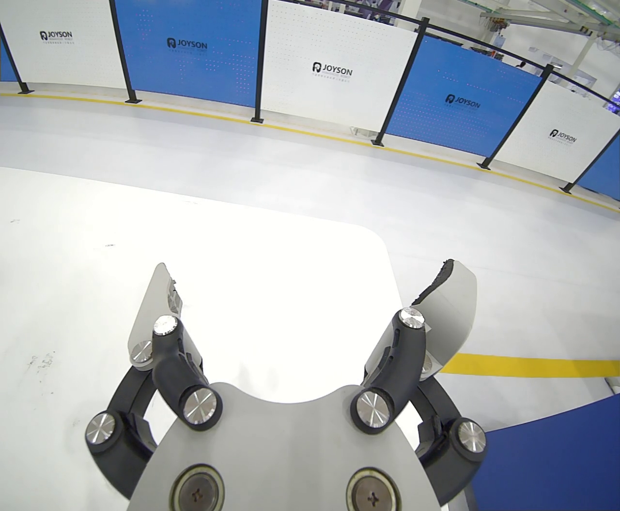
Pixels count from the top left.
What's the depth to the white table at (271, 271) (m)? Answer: 0.35 m
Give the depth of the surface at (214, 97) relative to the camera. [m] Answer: 2.34 m
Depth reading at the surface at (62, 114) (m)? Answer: 1.97 m
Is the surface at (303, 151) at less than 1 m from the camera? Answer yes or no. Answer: no
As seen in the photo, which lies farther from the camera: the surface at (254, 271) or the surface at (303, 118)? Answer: the surface at (303, 118)
